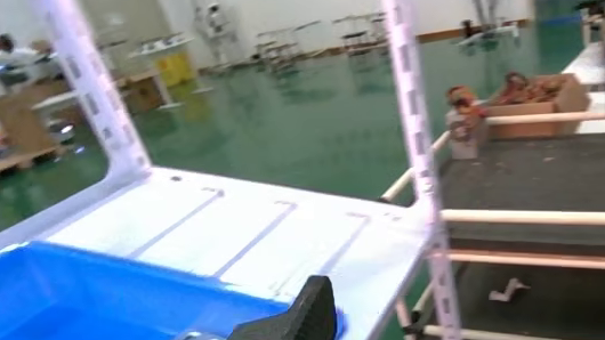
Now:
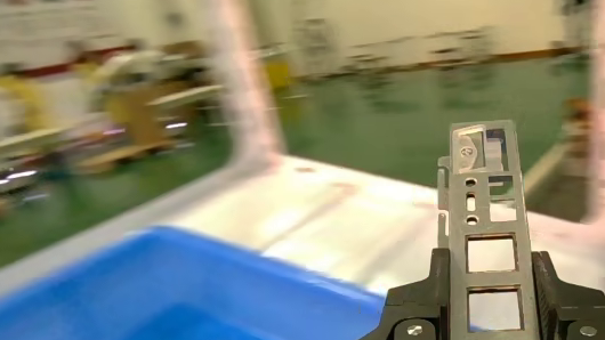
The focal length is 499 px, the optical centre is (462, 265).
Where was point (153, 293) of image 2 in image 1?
[25, 301]
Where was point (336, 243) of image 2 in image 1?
[201, 243]
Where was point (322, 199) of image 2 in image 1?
[191, 204]
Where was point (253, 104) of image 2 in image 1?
[121, 121]
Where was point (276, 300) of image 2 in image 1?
[133, 295]
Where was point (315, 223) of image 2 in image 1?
[184, 227]
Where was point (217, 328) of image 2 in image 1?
[86, 323]
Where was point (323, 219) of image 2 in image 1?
[191, 223]
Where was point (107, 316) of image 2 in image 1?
out of view
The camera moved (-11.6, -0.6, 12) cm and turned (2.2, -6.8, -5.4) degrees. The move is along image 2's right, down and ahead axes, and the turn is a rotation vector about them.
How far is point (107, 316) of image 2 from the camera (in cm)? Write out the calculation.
Same point in image 1: out of view, so can't triangulate
Estimated depth ~ 38.3 cm
